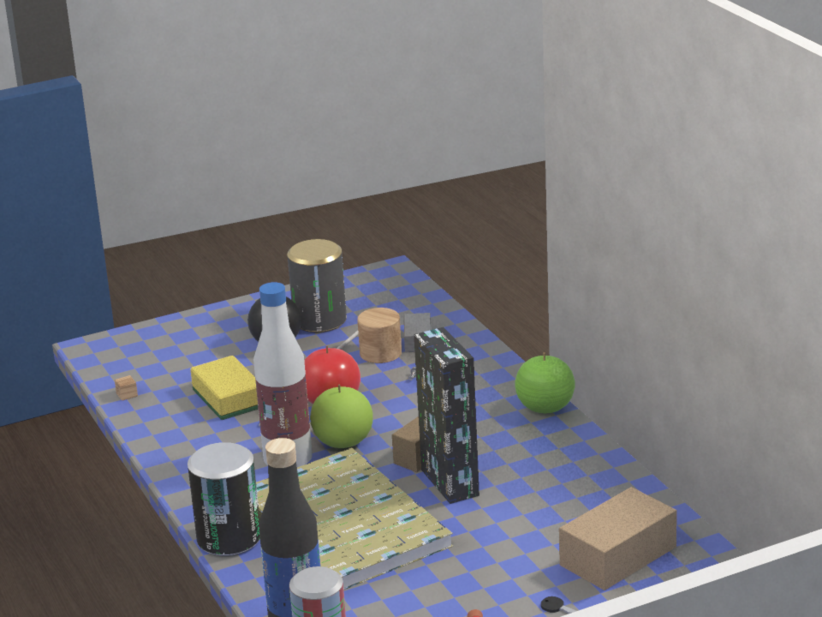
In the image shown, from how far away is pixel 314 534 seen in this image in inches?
79.95

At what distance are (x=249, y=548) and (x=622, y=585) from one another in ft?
1.390

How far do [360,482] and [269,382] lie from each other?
6.29 inches

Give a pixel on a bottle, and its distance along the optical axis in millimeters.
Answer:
(281,377), 2332 millimeters

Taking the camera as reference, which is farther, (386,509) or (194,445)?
(194,445)

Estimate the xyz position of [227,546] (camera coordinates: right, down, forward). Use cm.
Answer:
(-20.7, 26.7, 222.2)

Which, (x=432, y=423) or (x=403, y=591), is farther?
(x=432, y=423)

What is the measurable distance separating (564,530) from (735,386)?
1.760ft

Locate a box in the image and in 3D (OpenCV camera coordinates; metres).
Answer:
[617, 538], at (0.224, 0.249, 2.136)

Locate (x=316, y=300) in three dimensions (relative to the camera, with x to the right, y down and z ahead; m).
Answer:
(-0.128, -0.011, 2.672)

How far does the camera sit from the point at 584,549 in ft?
7.019

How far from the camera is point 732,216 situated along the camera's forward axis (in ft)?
8.228

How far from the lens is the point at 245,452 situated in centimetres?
222.0

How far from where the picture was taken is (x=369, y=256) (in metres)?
4.656

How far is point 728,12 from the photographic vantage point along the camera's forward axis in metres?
2.403

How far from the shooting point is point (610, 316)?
9.464ft

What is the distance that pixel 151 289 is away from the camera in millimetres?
4562

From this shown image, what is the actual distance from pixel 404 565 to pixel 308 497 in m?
0.165

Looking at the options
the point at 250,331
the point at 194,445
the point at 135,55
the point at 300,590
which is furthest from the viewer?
the point at 135,55
